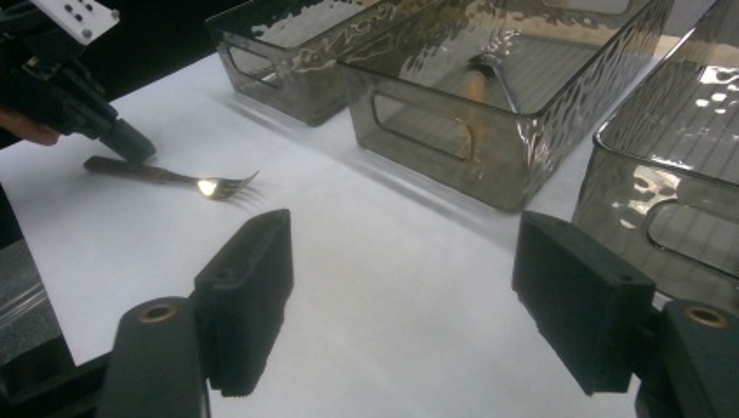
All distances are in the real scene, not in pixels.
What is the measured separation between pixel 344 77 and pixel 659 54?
300 millimetres

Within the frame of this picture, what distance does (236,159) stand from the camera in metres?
0.34

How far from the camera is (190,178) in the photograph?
330 mm

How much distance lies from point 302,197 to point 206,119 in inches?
7.26

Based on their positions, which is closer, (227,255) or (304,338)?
(227,255)

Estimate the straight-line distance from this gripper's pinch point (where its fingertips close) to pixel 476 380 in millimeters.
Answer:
112

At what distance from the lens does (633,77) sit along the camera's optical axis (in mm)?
326

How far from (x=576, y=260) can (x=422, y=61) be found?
309mm

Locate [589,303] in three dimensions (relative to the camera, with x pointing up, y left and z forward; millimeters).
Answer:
(-18, -43, 73)

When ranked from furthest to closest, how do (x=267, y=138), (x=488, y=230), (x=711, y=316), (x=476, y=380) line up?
1. (x=267, y=138)
2. (x=488, y=230)
3. (x=476, y=380)
4. (x=711, y=316)

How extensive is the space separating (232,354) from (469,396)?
0.14 meters

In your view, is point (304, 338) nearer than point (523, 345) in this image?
No

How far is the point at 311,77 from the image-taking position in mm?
328

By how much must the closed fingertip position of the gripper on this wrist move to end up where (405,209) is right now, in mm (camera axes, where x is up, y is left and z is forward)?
(6, -17, 154)

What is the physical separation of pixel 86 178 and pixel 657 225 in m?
0.44

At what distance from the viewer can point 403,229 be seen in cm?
25.5

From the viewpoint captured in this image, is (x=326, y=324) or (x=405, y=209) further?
(x=405, y=209)

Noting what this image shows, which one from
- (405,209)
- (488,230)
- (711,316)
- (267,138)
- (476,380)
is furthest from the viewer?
(267,138)

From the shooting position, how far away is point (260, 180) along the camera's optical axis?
1.033 feet

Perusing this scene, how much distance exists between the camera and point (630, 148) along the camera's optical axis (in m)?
0.25

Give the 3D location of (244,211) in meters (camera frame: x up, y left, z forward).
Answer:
(-0.002, 0.095, 0.291)

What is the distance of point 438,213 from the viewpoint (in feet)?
0.85

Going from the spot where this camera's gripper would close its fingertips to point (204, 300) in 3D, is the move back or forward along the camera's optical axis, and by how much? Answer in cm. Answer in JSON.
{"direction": "back", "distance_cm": 4.6}

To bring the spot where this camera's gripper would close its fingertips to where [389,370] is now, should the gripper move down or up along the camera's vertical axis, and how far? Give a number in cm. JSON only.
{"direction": "down", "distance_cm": 7.5}

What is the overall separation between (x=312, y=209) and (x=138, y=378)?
0.763ft

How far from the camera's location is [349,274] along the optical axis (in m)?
0.24

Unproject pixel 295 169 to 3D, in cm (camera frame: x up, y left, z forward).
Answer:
(3.3, 6.1, 31.8)
